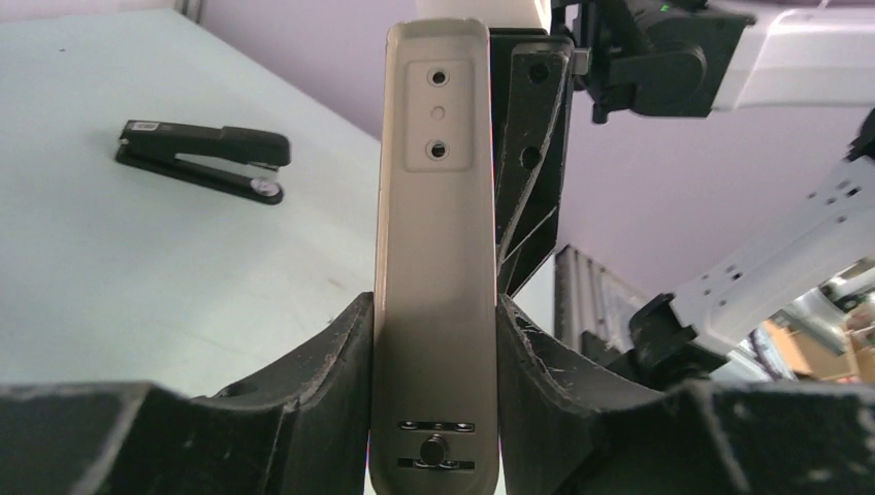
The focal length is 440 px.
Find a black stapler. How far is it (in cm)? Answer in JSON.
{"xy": [156, 141], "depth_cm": 40.3}
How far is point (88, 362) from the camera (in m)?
0.28
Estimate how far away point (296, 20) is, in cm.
66.9
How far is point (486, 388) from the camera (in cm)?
12.0
